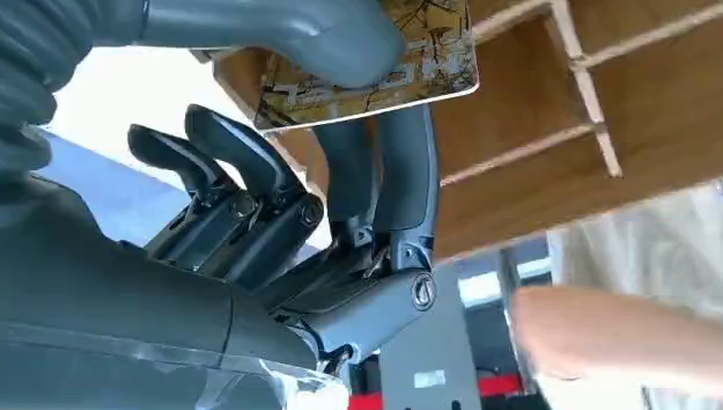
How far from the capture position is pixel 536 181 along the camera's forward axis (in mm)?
205

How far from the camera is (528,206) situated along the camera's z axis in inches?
8.00

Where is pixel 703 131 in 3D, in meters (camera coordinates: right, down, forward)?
(0.126, -0.027, 0.175)

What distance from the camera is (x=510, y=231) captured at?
20.3cm

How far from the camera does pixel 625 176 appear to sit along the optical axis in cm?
18.6

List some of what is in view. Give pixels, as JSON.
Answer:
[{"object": "gold patterned card", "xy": [400, 73]}]

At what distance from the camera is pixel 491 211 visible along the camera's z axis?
21.1 centimetres

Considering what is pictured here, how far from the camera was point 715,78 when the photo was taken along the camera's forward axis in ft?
0.584

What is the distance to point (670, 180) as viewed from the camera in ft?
0.580

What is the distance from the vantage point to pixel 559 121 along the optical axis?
17.6cm

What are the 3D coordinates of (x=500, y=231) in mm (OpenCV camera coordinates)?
(58, 11, 206)
